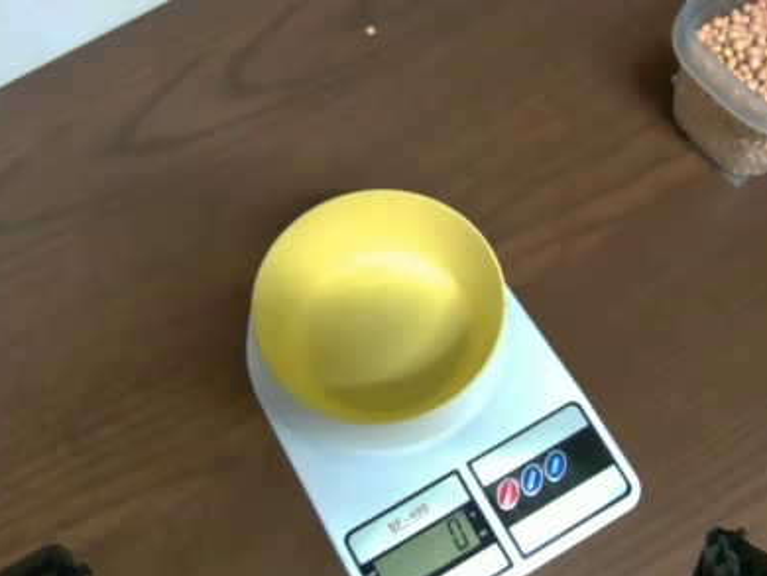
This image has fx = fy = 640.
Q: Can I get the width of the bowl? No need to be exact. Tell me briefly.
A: The bowl has a width of 0.12 m.
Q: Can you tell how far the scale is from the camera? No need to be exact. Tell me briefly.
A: The estimated depth of the scale from the camera is 0.32 m.
